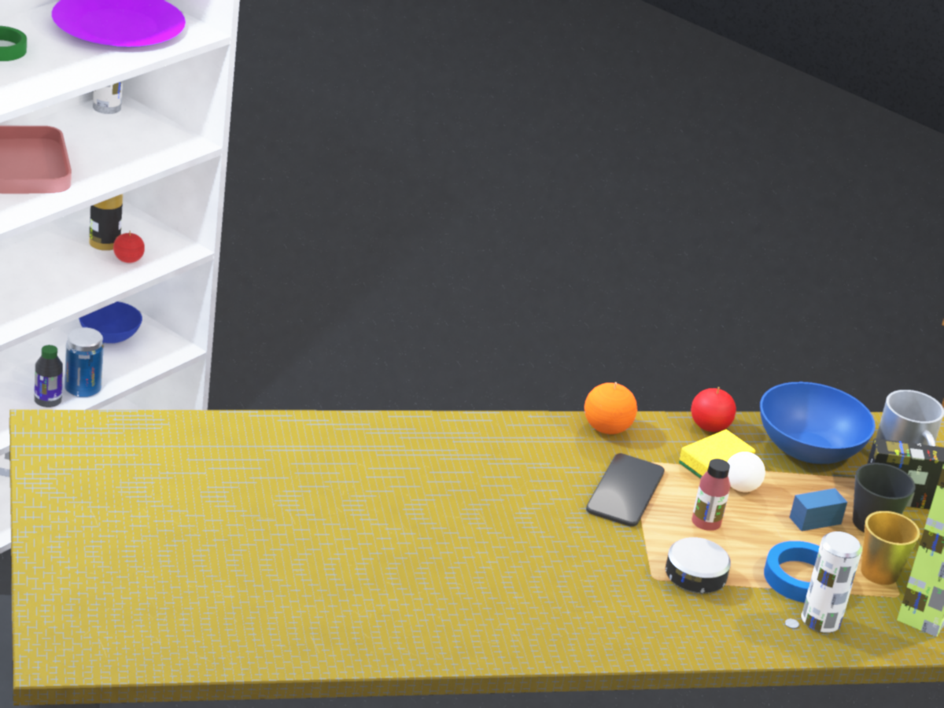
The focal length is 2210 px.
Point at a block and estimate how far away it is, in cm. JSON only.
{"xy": [818, 510], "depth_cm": 309.0}
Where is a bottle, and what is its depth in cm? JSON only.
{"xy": [712, 495], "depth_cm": 304.2}
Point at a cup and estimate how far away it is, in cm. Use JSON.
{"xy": [879, 491], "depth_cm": 314.7}
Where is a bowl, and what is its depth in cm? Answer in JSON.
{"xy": [816, 422], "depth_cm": 332.2}
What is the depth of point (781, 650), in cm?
287.2
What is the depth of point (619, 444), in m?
3.226
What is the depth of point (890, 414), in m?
3.226
